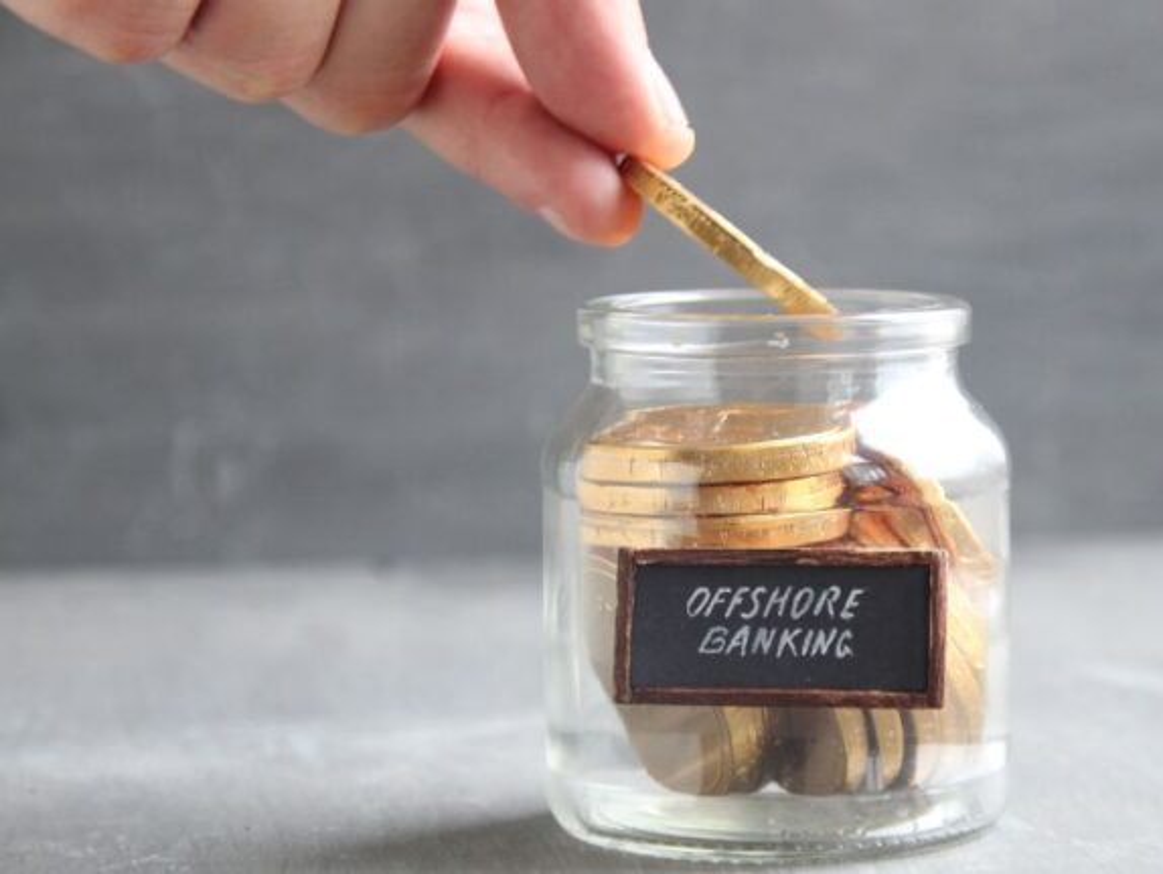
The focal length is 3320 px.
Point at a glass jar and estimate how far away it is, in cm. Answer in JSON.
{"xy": [791, 497], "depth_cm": 50.6}
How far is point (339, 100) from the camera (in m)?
0.564
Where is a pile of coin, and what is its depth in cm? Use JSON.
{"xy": [772, 510], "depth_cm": 50.7}
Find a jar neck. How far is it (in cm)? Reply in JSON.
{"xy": [768, 376], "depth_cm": 52.4}
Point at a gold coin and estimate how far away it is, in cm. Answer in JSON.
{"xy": [720, 445], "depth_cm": 50.6}
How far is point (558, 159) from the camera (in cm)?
54.9
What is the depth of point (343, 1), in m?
0.535
